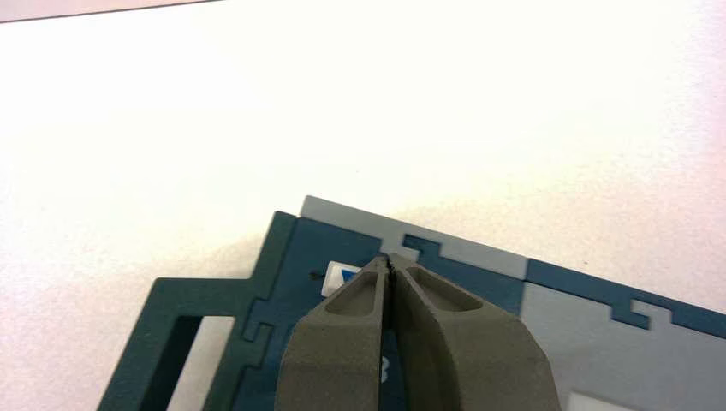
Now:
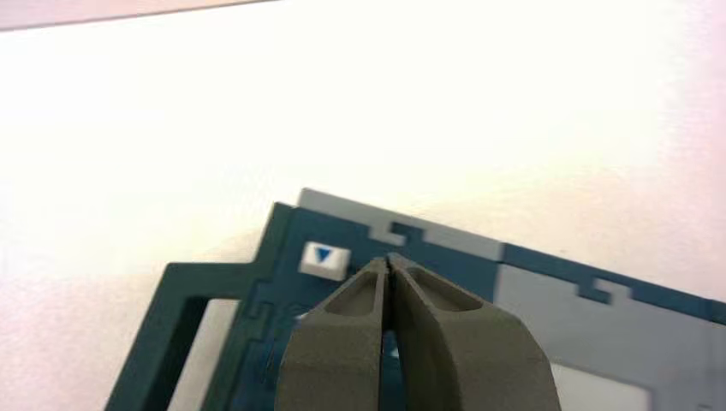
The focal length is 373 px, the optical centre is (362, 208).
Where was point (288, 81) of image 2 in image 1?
[293, 80]
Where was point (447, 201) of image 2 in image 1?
[460, 209]
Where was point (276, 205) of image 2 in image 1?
[277, 214]
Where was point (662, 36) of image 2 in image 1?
[689, 35]
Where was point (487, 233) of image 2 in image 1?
[505, 245]
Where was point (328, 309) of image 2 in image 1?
on the gripper
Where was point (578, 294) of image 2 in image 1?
[613, 317]
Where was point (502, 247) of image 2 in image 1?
[527, 263]
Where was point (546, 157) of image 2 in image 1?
[566, 162]
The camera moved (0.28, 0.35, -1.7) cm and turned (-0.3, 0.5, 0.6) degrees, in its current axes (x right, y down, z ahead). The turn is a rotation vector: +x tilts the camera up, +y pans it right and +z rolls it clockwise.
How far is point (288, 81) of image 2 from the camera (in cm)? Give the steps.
Same point in image 1: (293, 80)
Lens distortion: small
With the camera's turn undone = (293, 80) rotated by (0.3, -0.5, -0.6) degrees = (288, 78)
Disparity in y = 78 - 81 = -3 px, too small to triangulate
Estimated depth ≈ 29.6 cm
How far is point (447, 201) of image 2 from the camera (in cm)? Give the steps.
Same point in image 1: (460, 209)
Lens distortion: small
With the camera's turn undone = (460, 209) rotated by (0.3, -0.5, -0.6) degrees = (457, 206)
Disparity in x = 457 - 447 = 10 px
Pixels from centre = 457 - 362 = 95 px
Depth = (focal length × move right - pixels from centre × move ahead) / disparity = (373 × 0.28 - 95 × (-1.7)) / 10 = (104.44 - (-161.5)) / 10 = 265.94 / 10 = 26.6 cm
